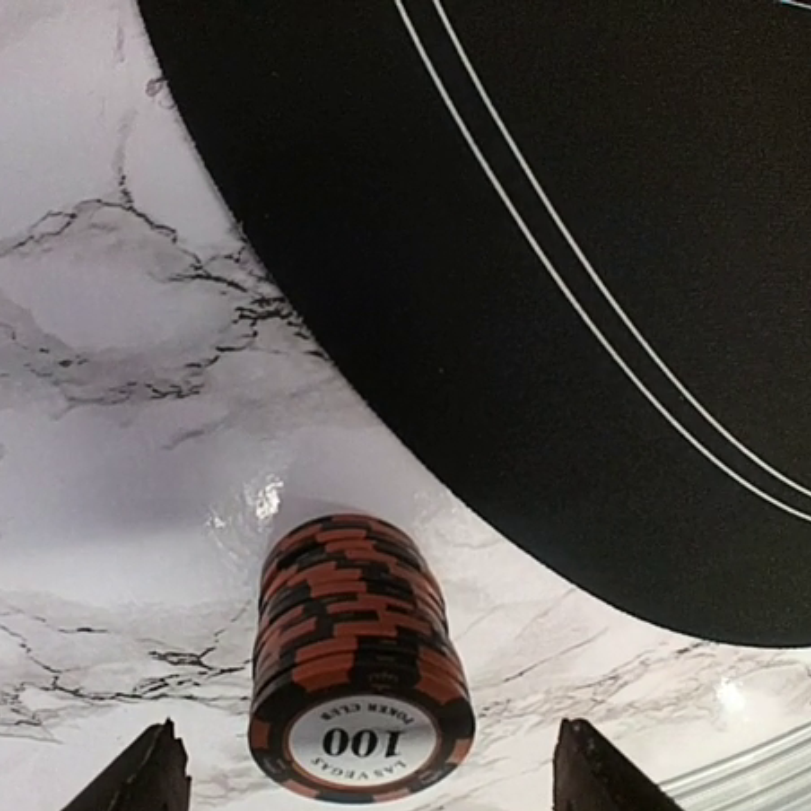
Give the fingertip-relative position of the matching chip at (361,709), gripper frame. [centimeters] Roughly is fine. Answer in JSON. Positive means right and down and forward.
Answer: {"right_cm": 0, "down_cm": -1, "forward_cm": 0}
